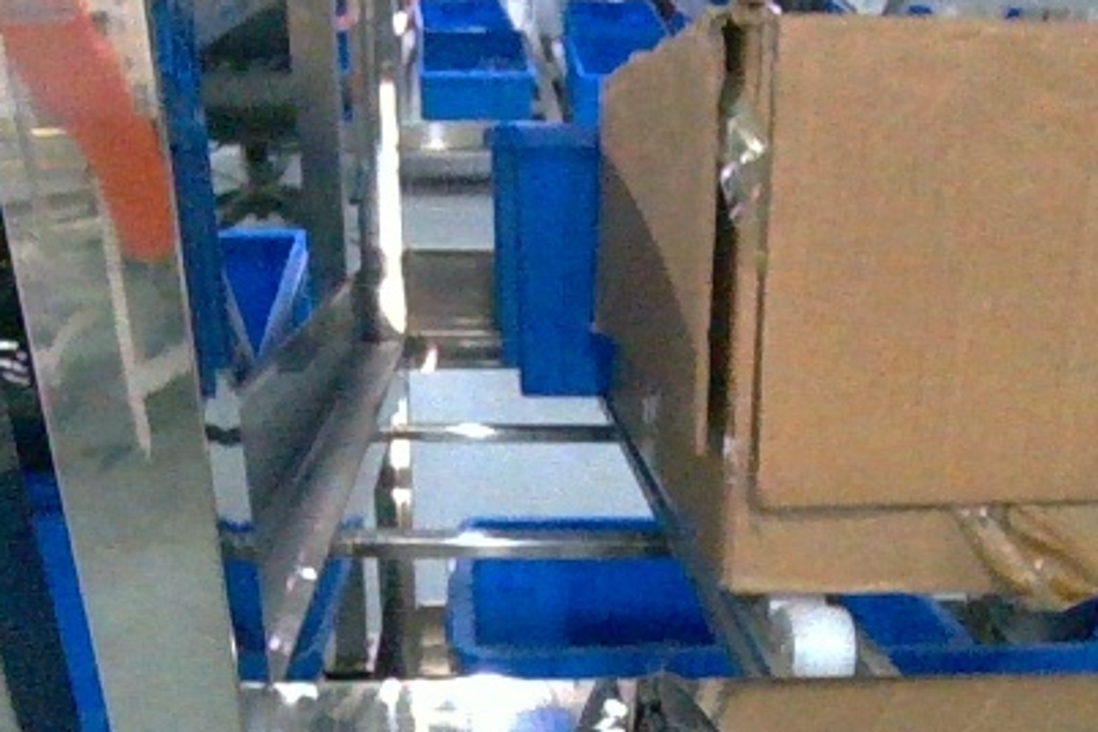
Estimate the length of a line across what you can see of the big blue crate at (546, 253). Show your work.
Real size ~ 18.5 cm
Edges: (543, 123), (550, 393)
Size in the image = sqrt((550 - 543)**2 + (393 - 123)**2) = 270 px
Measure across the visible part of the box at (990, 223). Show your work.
Real size ~ 18.2 cm
Edges: (990, 23), (990, 588)
Size in the image = 588 - 23 = 565 px
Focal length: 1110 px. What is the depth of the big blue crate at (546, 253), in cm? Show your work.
Distance = focal length * real size / size in the image = 1110 * 18.5 / 270 = 76.1 cm
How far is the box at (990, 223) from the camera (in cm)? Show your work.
Distance = focal length * real size / size in the image = 1110 * 18.2 / 565 = 35.8 cm
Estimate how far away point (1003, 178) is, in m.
0.335
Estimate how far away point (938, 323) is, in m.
0.348
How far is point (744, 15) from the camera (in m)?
0.324
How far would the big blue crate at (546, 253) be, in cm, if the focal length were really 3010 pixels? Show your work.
Distance = focal length * real size / size in the image = 3010 * 18.5 / 270 = 206.2 cm
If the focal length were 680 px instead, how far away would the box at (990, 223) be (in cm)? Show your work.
Distance = focal length * real size / size in the image = 680 * 18.2 / 565 = 21.9 cm
